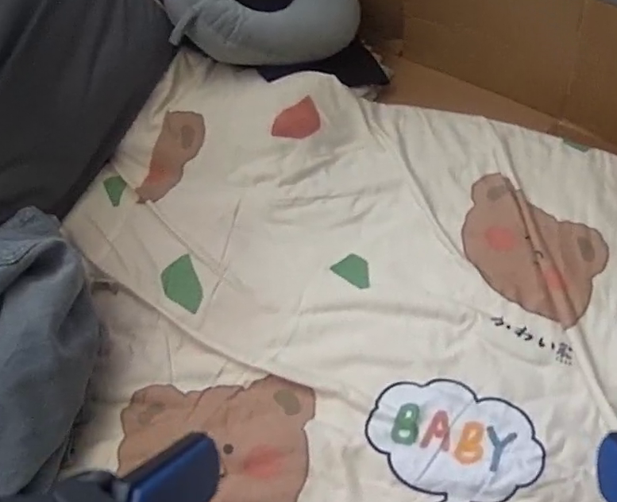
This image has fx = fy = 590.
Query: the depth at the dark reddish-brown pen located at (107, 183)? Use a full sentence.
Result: I don't see any dark reddish-brown pen in this image.
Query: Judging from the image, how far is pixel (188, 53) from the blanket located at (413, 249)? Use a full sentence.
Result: The straight-line distance between pixel (188, 53) and the blanket located at (413, 249) is 449 mm.
